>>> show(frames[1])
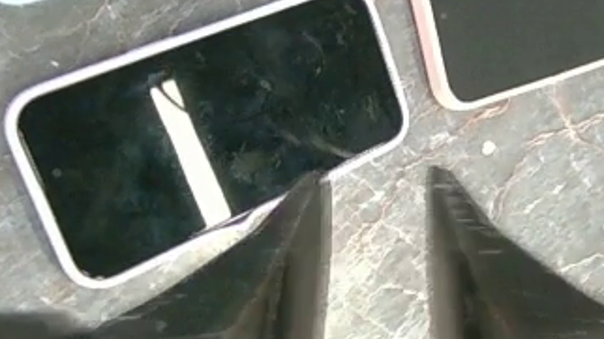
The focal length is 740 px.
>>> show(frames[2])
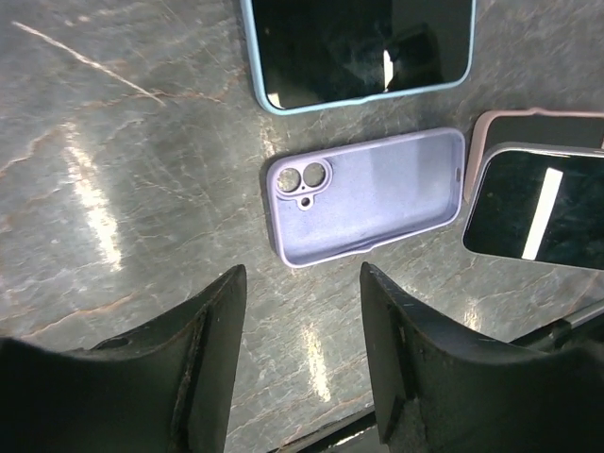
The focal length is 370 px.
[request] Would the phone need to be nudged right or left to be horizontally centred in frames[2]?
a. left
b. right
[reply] a
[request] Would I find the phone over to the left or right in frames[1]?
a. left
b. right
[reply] a
